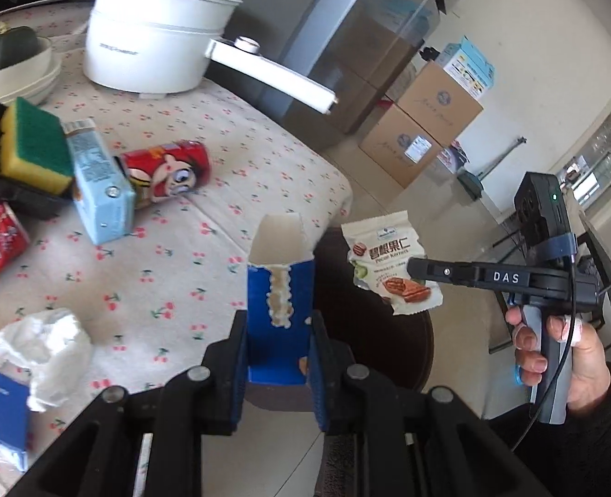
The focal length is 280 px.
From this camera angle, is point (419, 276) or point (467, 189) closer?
point (419, 276)

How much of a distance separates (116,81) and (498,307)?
5.903ft

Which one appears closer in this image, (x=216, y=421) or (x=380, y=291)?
(x=216, y=421)

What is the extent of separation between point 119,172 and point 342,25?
0.47m

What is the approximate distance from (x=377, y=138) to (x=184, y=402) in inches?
55.37

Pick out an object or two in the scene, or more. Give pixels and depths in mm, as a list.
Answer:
- white pot (155, 37): 247 mm
- bin (381, 328): 473 mm
- red cartoon can (169, 171): 209 mm
- light-blue carton (103, 189): 159 mm
- crumpled tissue (44, 351): 118 mm
- cherry-print tablecloth (179, 254): 218 mm

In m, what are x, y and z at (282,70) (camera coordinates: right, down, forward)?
(-0.027, -0.258, 0.353)

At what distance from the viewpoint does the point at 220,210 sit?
0.887 feet

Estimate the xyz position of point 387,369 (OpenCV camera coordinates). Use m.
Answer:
(0.138, 0.196, 0.419)

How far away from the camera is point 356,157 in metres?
1.26

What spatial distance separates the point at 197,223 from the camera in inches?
9.70

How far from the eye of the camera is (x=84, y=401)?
0.12 m

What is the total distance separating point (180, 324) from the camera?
186mm

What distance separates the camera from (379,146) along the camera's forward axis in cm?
130.3

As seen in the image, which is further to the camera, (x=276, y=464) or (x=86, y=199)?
(x=276, y=464)

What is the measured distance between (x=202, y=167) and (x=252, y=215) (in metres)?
0.07

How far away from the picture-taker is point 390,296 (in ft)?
0.80

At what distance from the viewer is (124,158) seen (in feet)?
0.60
